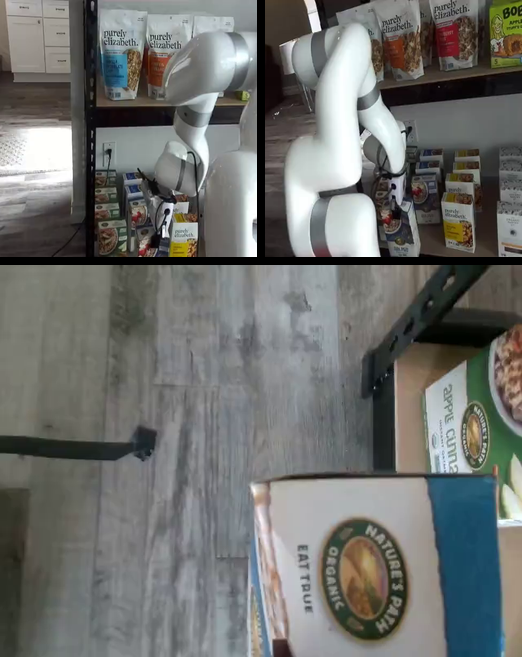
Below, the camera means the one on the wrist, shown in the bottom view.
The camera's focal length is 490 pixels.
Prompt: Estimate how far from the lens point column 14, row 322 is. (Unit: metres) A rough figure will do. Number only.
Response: 0.52

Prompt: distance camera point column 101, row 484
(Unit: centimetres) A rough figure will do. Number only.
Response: 50

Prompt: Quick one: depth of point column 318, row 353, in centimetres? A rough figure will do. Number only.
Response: 54

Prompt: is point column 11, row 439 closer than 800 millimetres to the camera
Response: Yes.

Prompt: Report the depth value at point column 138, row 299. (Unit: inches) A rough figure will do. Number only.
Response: 21

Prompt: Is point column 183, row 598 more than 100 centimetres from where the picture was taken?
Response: No.

